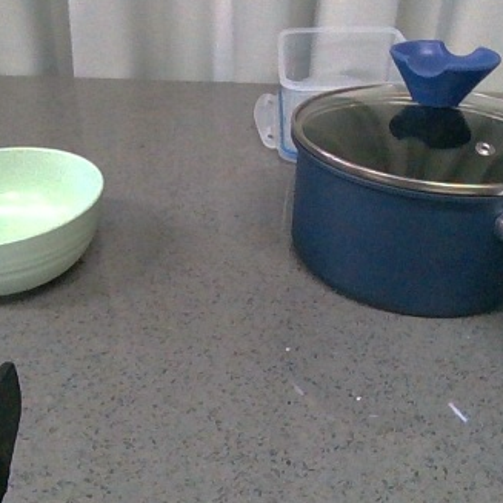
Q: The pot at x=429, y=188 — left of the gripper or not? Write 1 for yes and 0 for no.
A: 0
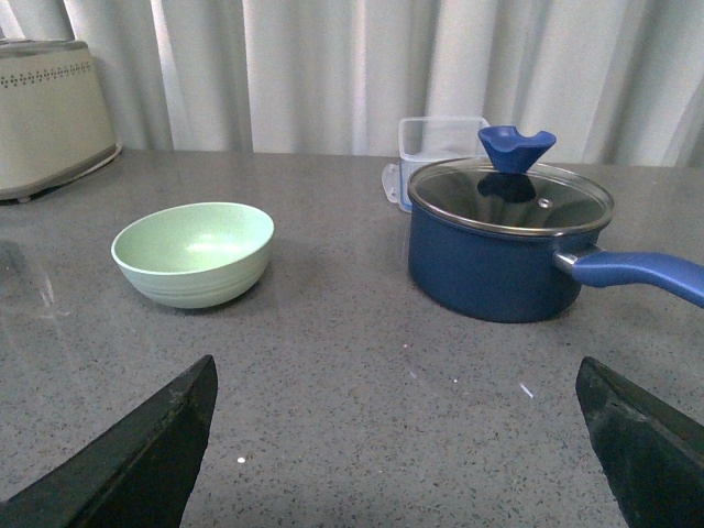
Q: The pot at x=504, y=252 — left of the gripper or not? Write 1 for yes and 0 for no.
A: 0
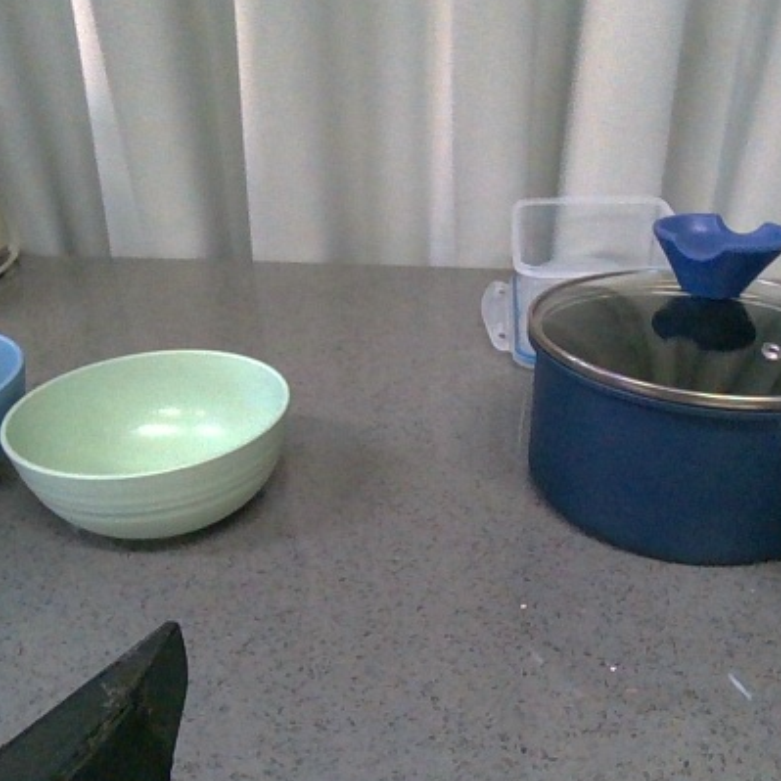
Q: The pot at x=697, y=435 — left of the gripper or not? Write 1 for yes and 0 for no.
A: 0
